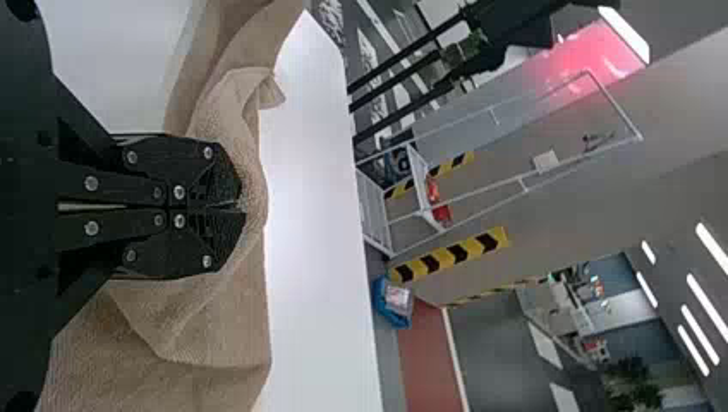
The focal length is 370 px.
Q: Going by depth from the camera, is the point at (418, 369) the nearer one relative to the point at (601, 167)?
A: No.
Q: Going by depth from the camera, is the point at (636, 344) the nearer one relative to the point at (634, 110)?
A: No.
Q: Going by depth from the camera, is the point at (473, 133) the nearer one relative to the point at (615, 96)?
A: No.
Q: Checking: how far is the point at (644, 222) from my camera right now?
A: 217 centimetres.
